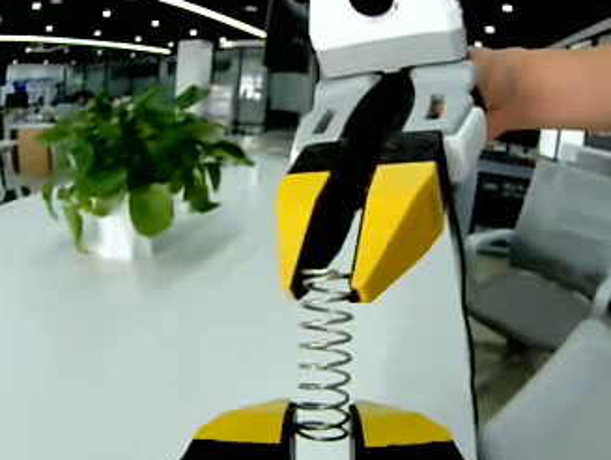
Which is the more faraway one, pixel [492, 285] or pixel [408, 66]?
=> Looking at pixel [492, 285] and pixel [408, 66], the one further back is pixel [492, 285].
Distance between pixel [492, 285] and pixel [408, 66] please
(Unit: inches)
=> The segment joining pixel [492, 285] and pixel [408, 66] has a length of 55.6 inches.
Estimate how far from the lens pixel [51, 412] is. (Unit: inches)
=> The camera sees pixel [51, 412] at a depth of 11.7 inches.
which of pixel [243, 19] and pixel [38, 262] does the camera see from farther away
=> Looking at pixel [243, 19] and pixel [38, 262], the one further back is pixel [243, 19].
